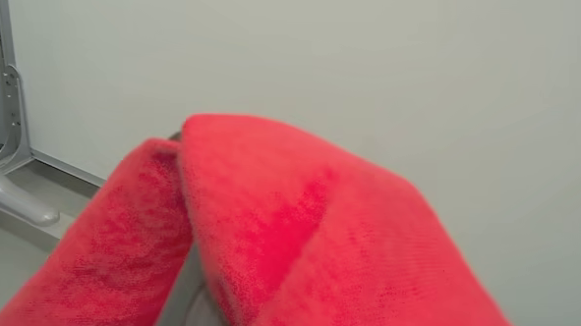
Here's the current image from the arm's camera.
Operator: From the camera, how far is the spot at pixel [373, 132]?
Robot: About 0.60 metres.
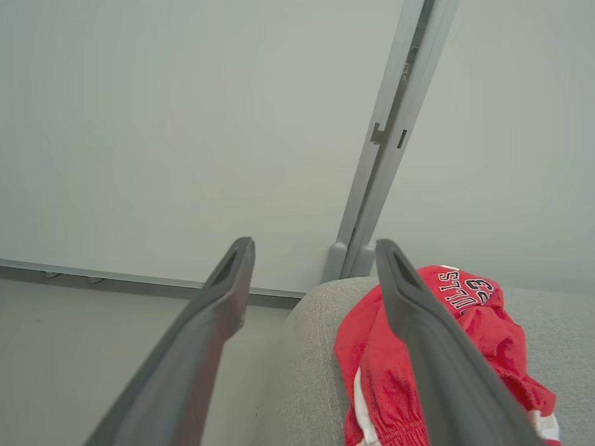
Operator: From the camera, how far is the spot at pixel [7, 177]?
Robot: About 0.56 metres.
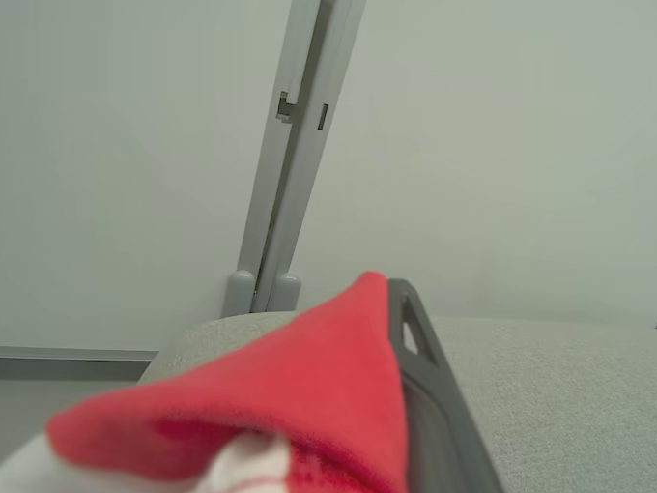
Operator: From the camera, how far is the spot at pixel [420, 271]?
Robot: About 0.80 metres.
